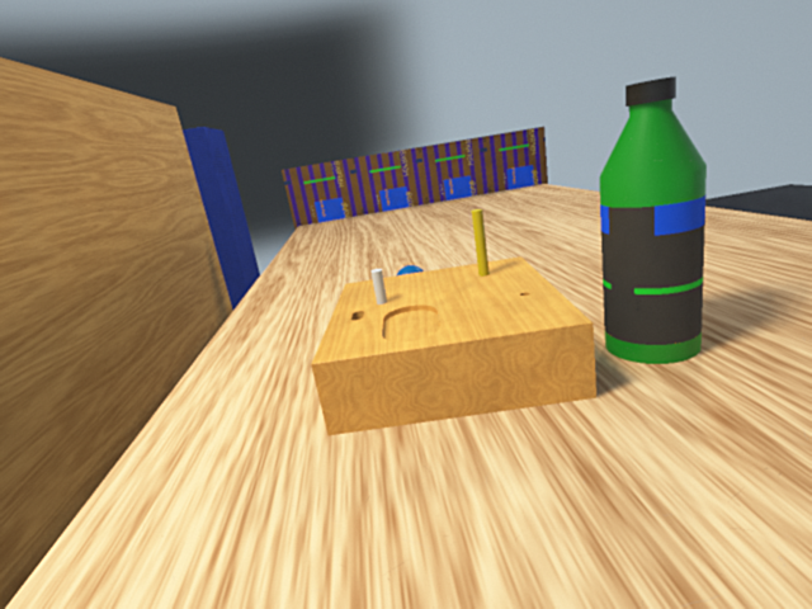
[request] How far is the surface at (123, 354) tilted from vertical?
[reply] 0 deg
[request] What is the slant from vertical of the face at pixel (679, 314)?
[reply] 0 deg
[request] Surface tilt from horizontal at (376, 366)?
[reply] 90 deg
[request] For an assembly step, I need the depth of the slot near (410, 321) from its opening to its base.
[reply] 4 millimetres
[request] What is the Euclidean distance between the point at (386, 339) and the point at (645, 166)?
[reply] 204 millimetres
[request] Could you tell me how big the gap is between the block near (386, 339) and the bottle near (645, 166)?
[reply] 33 millimetres
